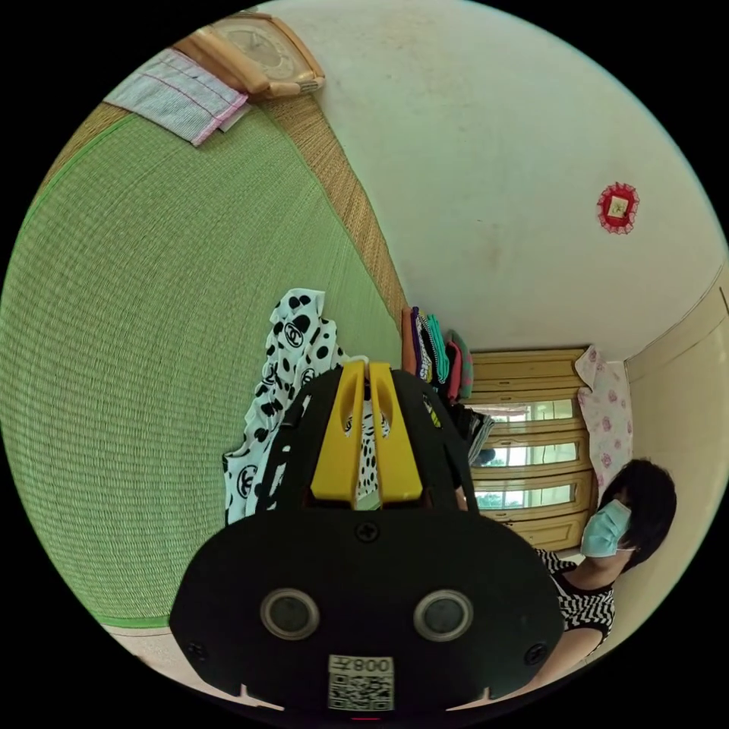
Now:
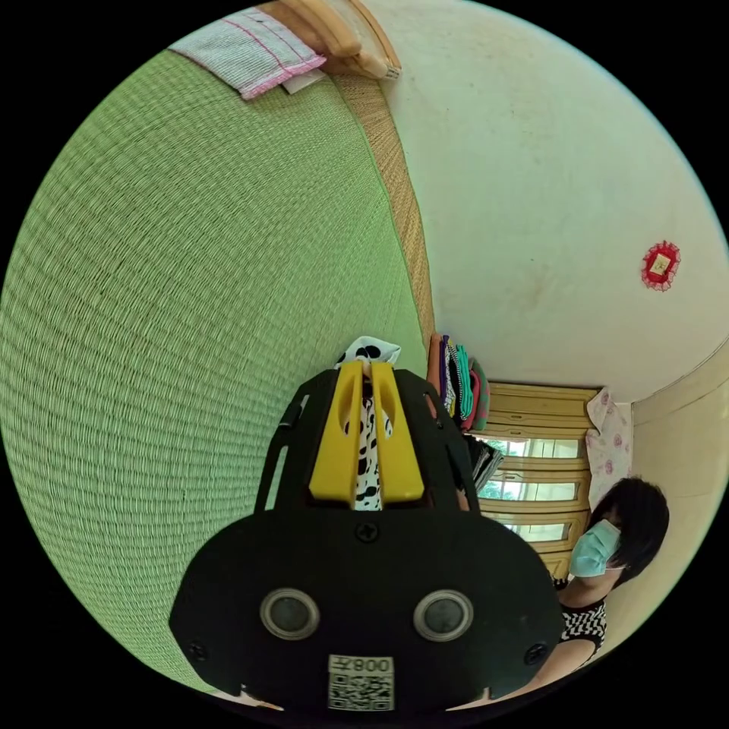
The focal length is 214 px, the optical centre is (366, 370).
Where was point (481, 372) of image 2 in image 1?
[461, 343]
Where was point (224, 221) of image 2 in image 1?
[192, 218]
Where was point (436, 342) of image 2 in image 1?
[407, 315]
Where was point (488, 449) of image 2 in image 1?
[478, 416]
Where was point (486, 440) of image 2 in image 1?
[475, 408]
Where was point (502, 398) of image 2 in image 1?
[486, 366]
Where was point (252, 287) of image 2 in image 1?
[209, 251]
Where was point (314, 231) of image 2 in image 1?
[249, 218]
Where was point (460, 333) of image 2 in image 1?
[430, 303]
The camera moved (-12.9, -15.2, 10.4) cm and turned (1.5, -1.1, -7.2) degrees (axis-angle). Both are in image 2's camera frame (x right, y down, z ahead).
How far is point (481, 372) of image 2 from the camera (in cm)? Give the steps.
In image 1: (461, 343)
Lens distortion: too large to triangulate
Depth by eye ≈ 220.8 cm
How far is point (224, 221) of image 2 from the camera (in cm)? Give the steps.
In image 1: (192, 218)
Lens distortion: too large to triangulate
Depth by eye ≈ 14.1 cm
